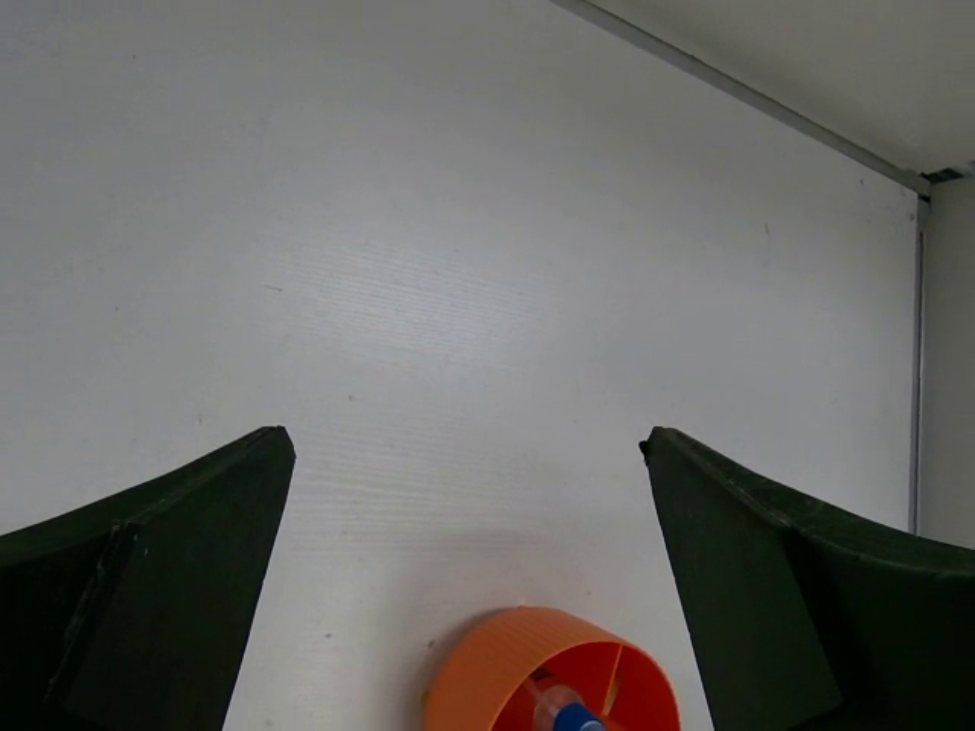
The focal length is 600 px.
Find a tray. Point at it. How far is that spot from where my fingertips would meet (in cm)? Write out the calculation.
Where the fingertips would meet: pixel (468, 439), depth ≈ 14.9 cm
Tray: pixel (494, 670), depth ≈ 33.6 cm
Forward = object depth − fingertip depth = 33.6 − 14.9 = 18.7 cm
Right of the fingertips ≈ 0.7 cm
Down from the fingertips ≈ 15.2 cm
Straight-line distance = √(forward² + right² + down²) = √(18.7² + 0.7² + 15.2²) = 24.1 cm
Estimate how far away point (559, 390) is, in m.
0.454
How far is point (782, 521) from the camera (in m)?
0.085
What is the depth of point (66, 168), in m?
0.315
